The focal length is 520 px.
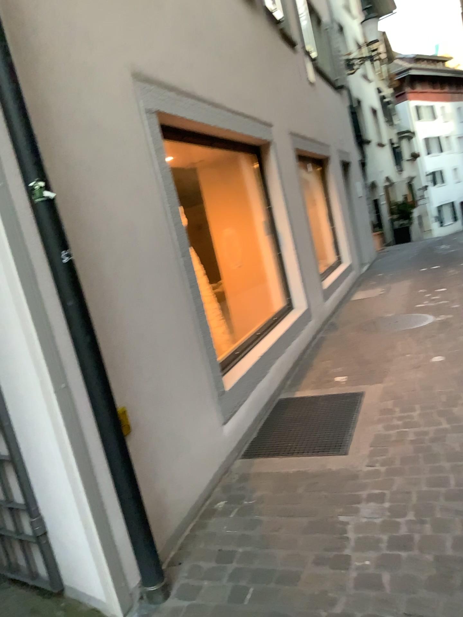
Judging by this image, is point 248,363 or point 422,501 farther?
point 248,363

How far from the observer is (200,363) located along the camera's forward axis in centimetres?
282

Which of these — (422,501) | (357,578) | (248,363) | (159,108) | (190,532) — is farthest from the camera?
(248,363)

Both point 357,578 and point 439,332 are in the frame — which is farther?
point 439,332

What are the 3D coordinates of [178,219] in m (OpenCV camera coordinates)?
(-0.29, -0.46, 2.85)

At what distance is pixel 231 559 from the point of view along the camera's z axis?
6.99 feet

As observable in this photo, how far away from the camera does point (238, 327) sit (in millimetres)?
3752

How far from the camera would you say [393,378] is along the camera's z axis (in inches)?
147

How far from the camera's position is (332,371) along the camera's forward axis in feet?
13.8

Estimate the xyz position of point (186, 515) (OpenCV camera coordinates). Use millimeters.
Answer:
(-212, 1017, 2451)

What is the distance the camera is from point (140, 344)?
2.30m

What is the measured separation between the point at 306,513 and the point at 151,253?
4.64ft

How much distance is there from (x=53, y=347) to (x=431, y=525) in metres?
1.62

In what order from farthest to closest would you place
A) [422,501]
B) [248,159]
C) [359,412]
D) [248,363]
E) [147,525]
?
1. [248,159]
2. [248,363]
3. [359,412]
4. [422,501]
5. [147,525]

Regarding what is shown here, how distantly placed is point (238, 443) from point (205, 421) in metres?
0.44

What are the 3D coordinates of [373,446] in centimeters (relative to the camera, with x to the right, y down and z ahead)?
(78, 79, 282)

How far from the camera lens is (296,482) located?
8.66 ft

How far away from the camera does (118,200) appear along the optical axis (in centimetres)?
234

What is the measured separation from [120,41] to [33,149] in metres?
1.08

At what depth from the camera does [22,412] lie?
79.8 inches

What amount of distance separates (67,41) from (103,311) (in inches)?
45.1

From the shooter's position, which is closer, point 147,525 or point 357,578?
point 357,578

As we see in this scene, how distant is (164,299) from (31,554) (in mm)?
1287
